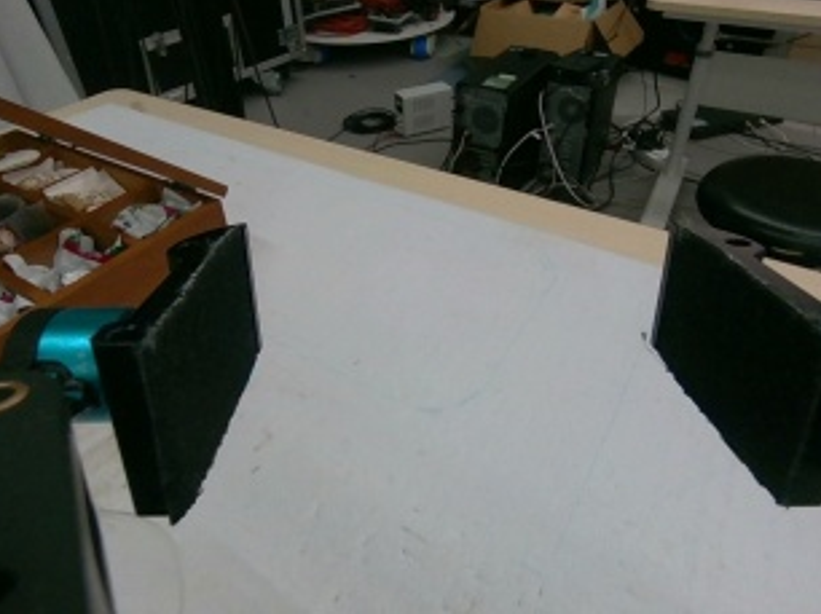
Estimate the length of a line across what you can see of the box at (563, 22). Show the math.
True size ≈ 67.0 cm
Edges: (478, 22), (637, 22)
Size in the image = 637 - 478 = 159 px
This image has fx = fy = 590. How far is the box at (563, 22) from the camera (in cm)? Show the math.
Depth = focal length × true size / size in the image = 590 × 67.0 / 159 = 248.6 cm
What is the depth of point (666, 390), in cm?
33.6
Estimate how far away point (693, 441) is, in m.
0.31
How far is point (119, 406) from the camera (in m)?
0.07
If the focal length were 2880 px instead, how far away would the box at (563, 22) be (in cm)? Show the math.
Depth = focal length × true size / size in the image = 2880 × 67.0 / 159 = 1213.6 cm
